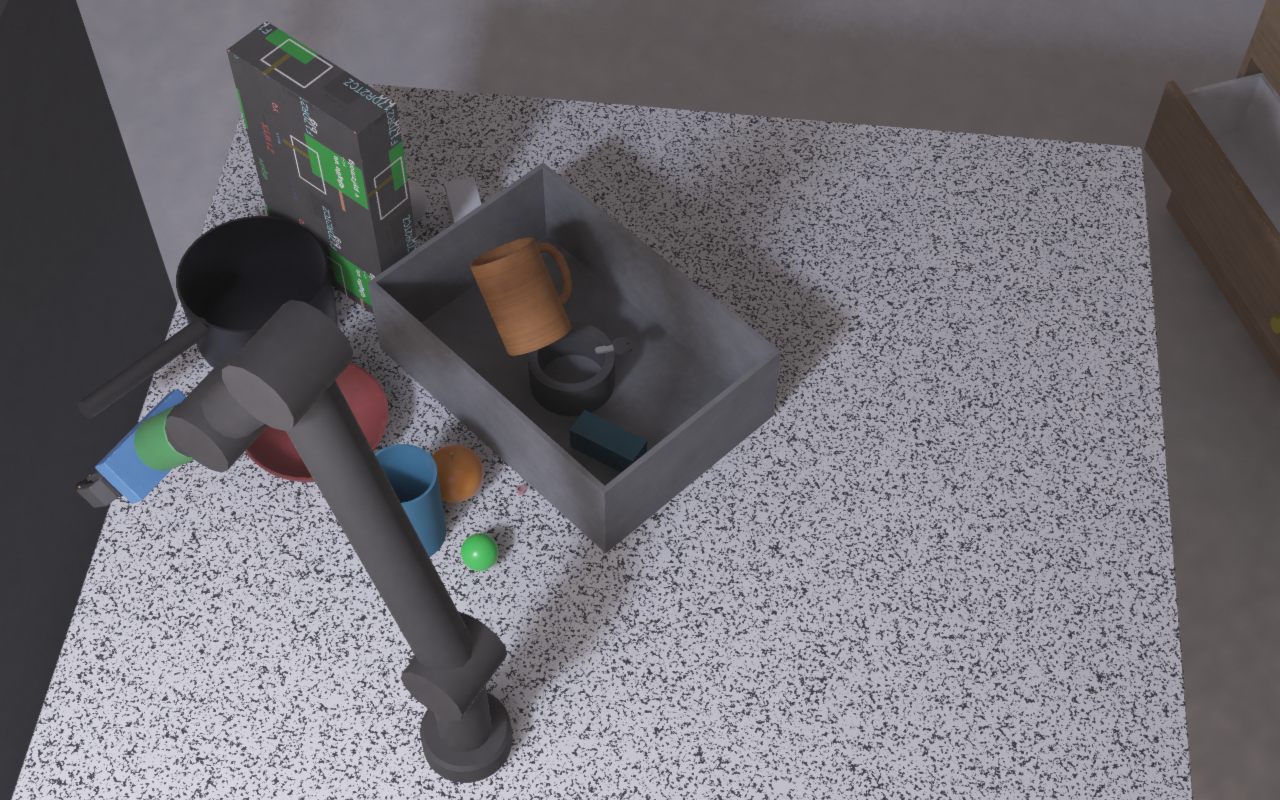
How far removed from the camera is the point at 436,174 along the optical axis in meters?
2.186

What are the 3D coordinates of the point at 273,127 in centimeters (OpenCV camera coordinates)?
(-39.8, -29.6, 190.4)

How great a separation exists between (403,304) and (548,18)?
138.7 cm

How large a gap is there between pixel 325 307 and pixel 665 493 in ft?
1.456

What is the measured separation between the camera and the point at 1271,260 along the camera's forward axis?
2.530 m

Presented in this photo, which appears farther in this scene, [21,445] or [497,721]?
[21,445]

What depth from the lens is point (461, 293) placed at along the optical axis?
81.50 inches

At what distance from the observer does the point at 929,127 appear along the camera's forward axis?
308.8 cm

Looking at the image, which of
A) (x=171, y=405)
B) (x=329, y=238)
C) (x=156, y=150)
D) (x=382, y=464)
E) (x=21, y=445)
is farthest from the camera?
(x=156, y=150)

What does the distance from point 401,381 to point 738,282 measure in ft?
1.365

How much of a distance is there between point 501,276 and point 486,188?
1.045 ft

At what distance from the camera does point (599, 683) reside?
1.782 m

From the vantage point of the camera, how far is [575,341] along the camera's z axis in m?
1.999

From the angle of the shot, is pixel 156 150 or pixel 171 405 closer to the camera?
pixel 171 405

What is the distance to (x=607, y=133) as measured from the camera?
2229 millimetres

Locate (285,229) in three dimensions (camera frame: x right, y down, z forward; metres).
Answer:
(-0.409, -0.197, 2.027)

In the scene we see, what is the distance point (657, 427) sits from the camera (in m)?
1.962
